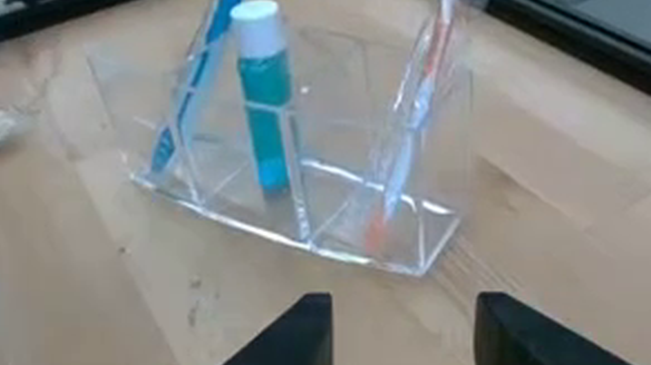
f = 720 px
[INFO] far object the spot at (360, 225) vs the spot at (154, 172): spot at (154, 172)
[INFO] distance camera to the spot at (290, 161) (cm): 31.3
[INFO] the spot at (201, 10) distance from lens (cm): 58.4
